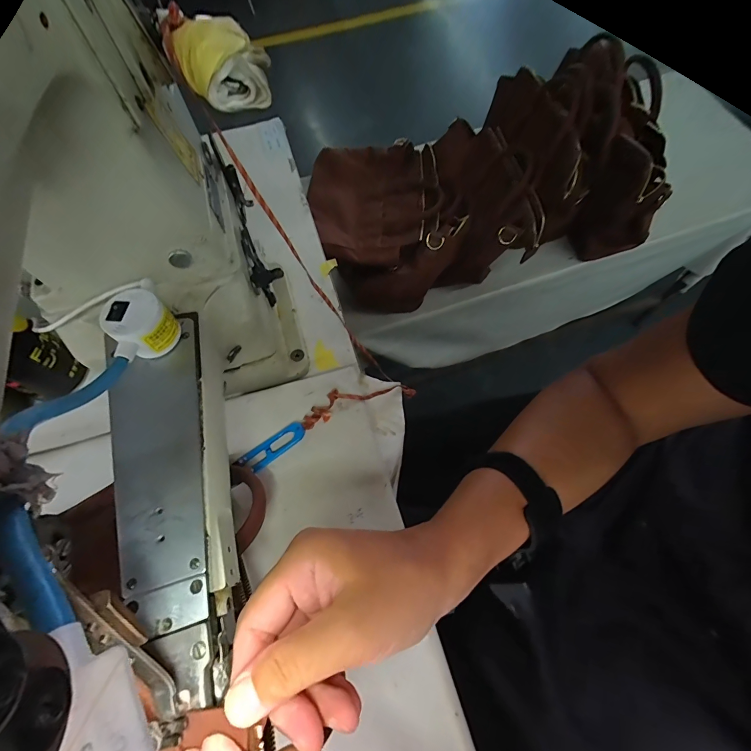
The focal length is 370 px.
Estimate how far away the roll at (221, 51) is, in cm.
18.7
